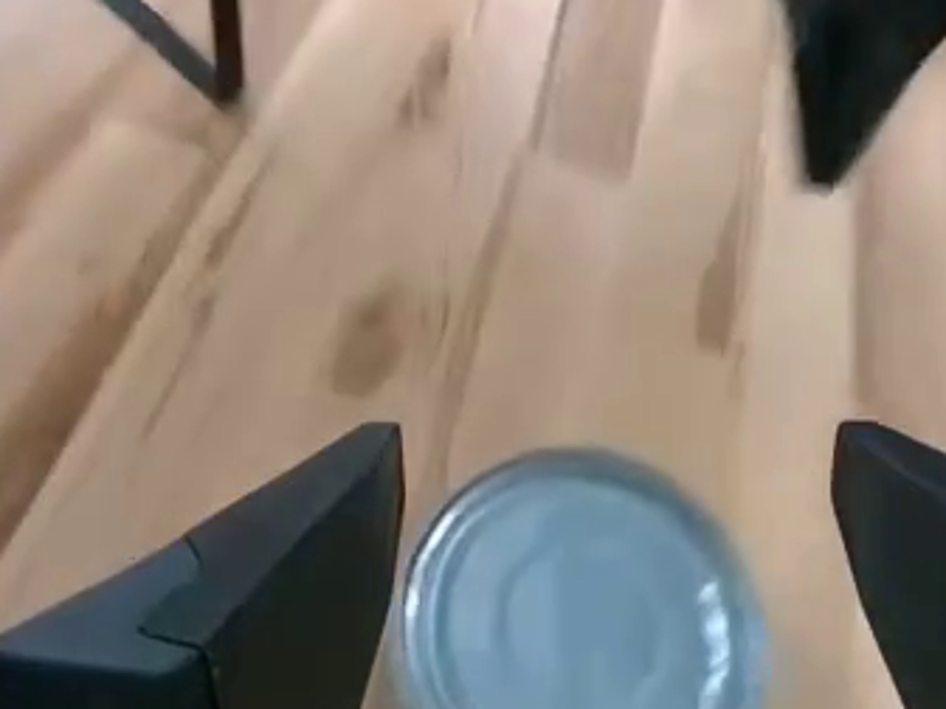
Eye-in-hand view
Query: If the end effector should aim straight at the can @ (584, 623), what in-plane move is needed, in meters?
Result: left 0.002; down 0.083
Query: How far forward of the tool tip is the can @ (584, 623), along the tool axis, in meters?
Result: 0.074
